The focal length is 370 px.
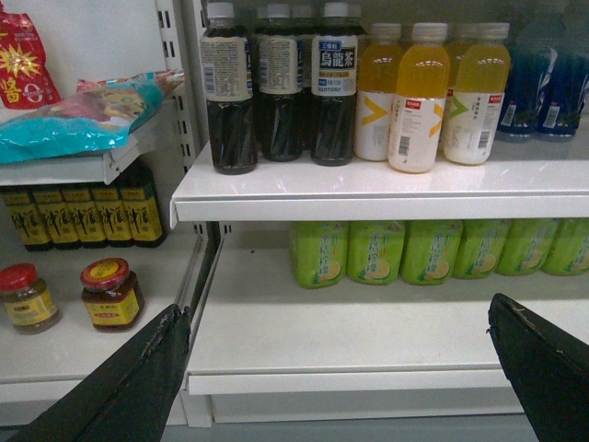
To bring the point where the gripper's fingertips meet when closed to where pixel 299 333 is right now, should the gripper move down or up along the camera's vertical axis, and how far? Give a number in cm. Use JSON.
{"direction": "down", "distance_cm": 15.9}

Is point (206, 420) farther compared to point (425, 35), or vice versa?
point (206, 420)

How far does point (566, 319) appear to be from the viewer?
0.651 metres

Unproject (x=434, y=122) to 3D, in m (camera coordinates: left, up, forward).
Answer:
(-0.180, 0.140, 0.493)

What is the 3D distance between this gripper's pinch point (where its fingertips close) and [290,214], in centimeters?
38.4

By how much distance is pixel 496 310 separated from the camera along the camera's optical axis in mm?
98

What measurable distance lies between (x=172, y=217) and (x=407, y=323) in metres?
0.431

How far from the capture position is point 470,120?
20.66 inches

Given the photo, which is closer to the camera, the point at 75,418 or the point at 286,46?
the point at 75,418

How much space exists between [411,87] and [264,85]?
0.204 m

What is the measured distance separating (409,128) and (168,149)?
1.784ft

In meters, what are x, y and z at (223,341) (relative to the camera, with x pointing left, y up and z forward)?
(0.128, -0.190, 0.616)

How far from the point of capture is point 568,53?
1.989 ft

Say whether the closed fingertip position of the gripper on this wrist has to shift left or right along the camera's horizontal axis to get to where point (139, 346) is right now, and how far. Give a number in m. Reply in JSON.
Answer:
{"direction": "left", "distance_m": 0.043}

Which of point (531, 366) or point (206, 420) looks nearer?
point (531, 366)

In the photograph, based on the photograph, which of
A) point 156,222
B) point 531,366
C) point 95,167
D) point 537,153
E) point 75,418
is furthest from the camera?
point 156,222

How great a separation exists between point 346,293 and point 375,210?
0.278 meters

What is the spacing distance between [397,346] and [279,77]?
0.455 metres

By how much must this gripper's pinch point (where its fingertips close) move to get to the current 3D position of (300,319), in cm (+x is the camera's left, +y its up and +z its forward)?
(0.8, -14.2, 55.7)

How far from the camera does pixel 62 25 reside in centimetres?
68.1

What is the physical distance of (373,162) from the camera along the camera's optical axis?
1.882ft

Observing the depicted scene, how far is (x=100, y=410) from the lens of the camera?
0.064 m

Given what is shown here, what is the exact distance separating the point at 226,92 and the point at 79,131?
0.179 m

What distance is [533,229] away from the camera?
27.26 inches

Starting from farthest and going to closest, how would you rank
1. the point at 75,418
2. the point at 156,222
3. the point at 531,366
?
the point at 156,222, the point at 531,366, the point at 75,418

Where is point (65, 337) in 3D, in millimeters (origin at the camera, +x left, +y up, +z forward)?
(395, -187, 623)

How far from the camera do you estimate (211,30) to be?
45.9cm
